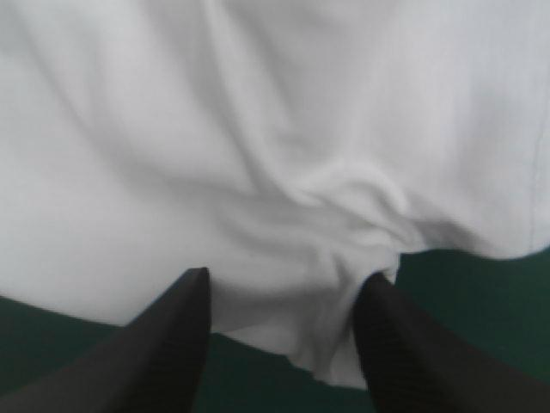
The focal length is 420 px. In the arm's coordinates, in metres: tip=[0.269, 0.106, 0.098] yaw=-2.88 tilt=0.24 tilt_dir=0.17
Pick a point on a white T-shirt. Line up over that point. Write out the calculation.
White T-shirt: pixel (276, 144)
Going straight down, the gripper lands at: (287, 275)
Gap right in the image ≈ -0.002 m
Gap up in the image ≈ 0.045 m
Image right, in the arm's axes = (cos(yaw), sin(yaw)) = (cos(-2.88), sin(-2.88)) = (-0.966, -0.259)
Image up, in the arm's axes = (-sin(yaw), cos(yaw)) = (0.259, -0.966)
Move = gap right × image right + gap up × image up = -0.002 × (-0.966, -0.259) + 0.045 × (0.259, -0.966) = (0.014, -0.043) m
Goal = tip + move = (0.269, 0.106) + (0.014, -0.043) = (0.283, 0.063) m
Length of the move = √(0.014² + (-0.043)²) = 0.045 m
Lined up before moving (within 0.02 m)? 0.045 ≥ 0.02, so no
